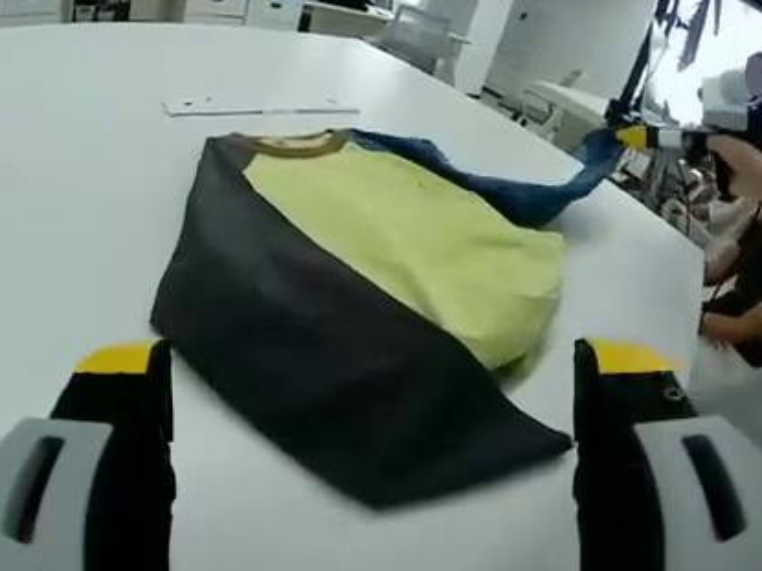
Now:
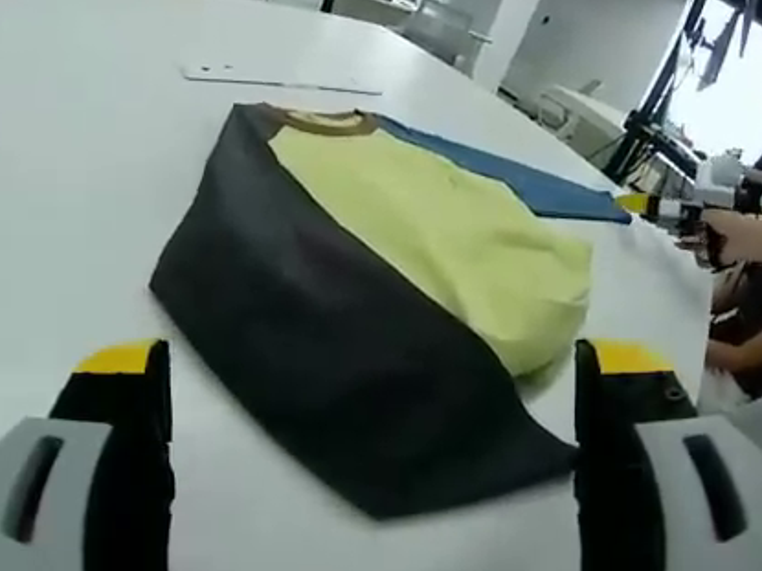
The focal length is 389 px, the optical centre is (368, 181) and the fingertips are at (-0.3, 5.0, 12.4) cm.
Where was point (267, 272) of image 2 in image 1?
[248, 291]
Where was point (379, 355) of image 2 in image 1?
[358, 358]
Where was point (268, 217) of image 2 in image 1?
[247, 241]
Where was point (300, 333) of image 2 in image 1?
[282, 343]
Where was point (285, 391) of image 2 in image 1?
[276, 396]
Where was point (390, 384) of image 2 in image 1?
[371, 384]
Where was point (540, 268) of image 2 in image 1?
[510, 265]
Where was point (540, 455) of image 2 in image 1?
[527, 442]
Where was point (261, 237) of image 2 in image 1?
[241, 260]
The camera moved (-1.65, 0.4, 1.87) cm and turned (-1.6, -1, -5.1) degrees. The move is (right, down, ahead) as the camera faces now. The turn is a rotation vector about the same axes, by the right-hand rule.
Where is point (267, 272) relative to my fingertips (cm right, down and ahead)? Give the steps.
Match in image 1: (248, 291)
Lens distortion: too large to triangulate
Estimated depth ≈ 19.7 cm
Right of the camera ≈ -5.4 cm
Down from the camera ≈ 4.8 cm
From the fingertips = (right, down, depth) − fingertips = (-5.4, 4.8, 19.7) − (-0.3, 5.0, 12.4) = (-5.1, -0.2, 7.3) cm
If I closed now, would that point be between the fingertips? no
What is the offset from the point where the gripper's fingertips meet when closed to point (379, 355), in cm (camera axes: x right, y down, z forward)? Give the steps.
Match in image 1: (358, 358)
Lens distortion: too large to triangulate
Estimated depth ≈ 17.3 cm
Right of the camera ≈ 0.5 cm
Down from the camera ≈ 8.3 cm
From the fingertips = (right, down, depth) − fingertips = (0.5, 8.3, 17.3) − (-0.3, 5.0, 12.4) = (0.8, 3.3, 4.9) cm
If I closed now, would that point be between the fingertips? no
